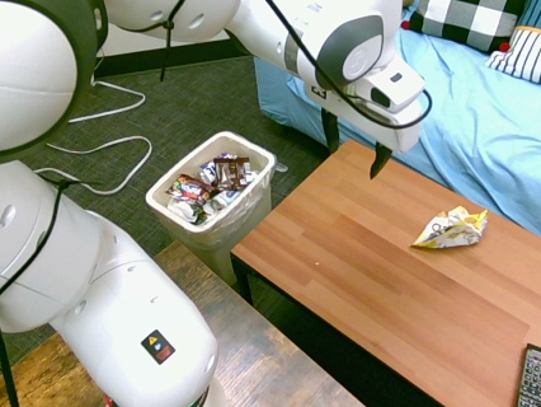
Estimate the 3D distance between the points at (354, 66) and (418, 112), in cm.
15.6
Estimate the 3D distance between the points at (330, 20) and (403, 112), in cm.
18.1
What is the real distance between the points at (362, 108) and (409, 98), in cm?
8.3
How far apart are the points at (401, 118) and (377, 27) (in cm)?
14.3
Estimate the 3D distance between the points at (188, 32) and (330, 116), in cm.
43.9
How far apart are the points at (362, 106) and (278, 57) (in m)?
0.177
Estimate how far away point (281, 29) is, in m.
0.572
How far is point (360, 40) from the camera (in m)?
0.550
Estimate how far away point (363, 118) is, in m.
0.731
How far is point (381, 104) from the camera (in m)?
0.673
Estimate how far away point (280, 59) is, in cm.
59.5
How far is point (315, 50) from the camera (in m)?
0.550
